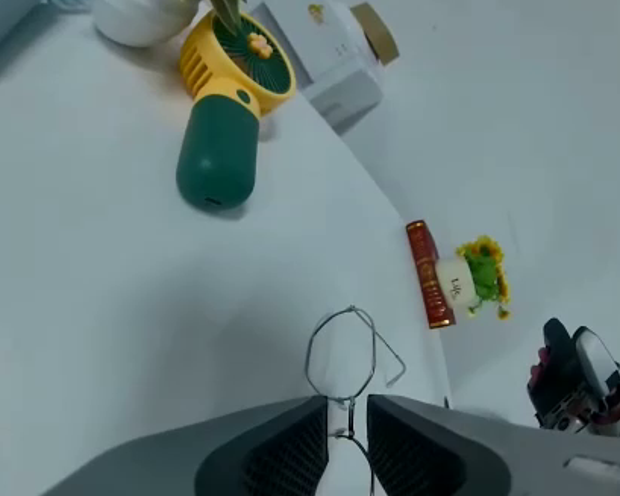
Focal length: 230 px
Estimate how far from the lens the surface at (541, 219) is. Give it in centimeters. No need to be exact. About 51 centimeters.
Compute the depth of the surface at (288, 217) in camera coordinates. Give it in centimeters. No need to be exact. About 18 centimeters.
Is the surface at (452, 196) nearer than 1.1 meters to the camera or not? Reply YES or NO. YES.
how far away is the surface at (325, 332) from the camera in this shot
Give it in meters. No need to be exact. About 0.17 meters.
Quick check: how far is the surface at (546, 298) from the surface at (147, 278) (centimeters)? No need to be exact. About 105 centimeters.
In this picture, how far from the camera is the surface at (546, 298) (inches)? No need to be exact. About 22 inches.
